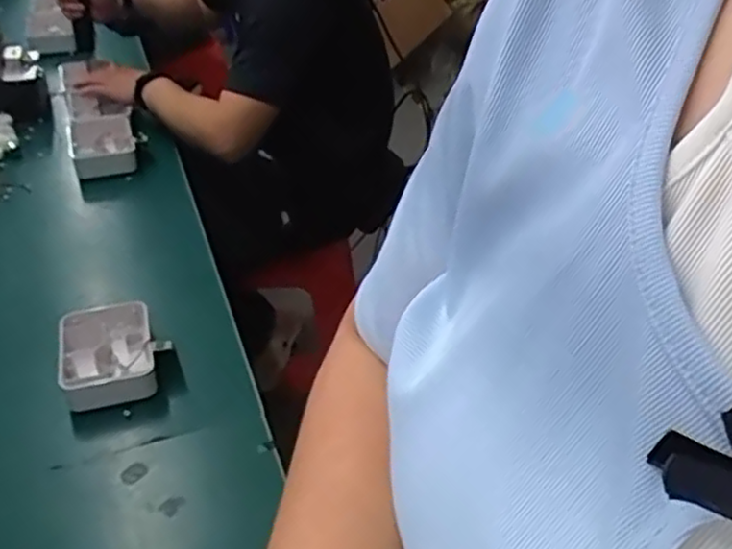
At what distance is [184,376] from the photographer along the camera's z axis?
0.819 m

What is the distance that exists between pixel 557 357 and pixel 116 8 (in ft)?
4.354

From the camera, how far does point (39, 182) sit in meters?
1.087

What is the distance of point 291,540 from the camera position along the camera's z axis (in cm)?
33.9

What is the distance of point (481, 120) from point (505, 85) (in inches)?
0.61

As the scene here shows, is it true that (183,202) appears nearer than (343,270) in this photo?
Yes

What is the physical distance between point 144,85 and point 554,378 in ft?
3.644

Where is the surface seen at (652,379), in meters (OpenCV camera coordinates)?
(0.078, 0.028, 0.194)

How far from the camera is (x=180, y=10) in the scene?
4.810 feet

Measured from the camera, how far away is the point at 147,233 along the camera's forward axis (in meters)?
1.068

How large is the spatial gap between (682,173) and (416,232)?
0.501 ft

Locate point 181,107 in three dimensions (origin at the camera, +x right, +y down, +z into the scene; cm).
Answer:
(-29.6, -26.8, 114.5)

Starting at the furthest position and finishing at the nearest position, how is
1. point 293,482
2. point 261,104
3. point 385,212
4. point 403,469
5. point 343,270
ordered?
point 343,270 > point 385,212 > point 261,104 > point 293,482 > point 403,469

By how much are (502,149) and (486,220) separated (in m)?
0.026

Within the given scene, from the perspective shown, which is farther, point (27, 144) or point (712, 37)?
point (27, 144)

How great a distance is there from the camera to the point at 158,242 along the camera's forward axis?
1061mm

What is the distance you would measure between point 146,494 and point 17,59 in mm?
860

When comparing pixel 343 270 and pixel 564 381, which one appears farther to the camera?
pixel 343 270

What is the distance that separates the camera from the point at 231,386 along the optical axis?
813 mm

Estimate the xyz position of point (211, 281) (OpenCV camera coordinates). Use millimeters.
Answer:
(-213, 10, 991)

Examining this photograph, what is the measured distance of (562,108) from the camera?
237 millimetres

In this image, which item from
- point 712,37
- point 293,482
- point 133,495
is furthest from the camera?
point 133,495

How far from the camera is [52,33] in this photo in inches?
55.05
